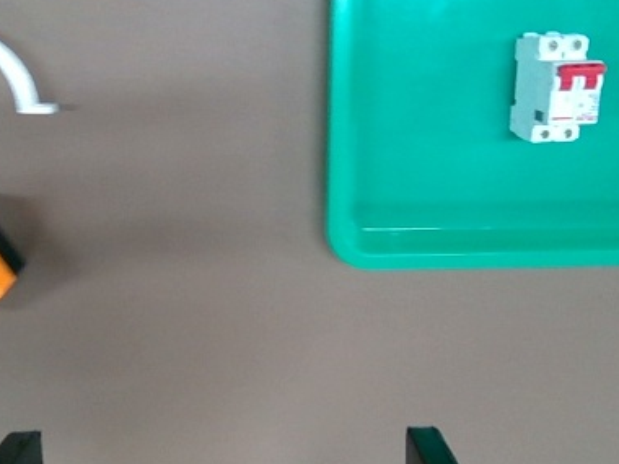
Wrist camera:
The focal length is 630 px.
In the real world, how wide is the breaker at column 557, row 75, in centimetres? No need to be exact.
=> 6 cm
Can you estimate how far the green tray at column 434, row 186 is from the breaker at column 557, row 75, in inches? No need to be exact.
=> 5 in
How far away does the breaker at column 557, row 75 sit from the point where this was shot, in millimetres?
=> 435 mm
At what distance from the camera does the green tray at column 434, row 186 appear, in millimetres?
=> 522 mm
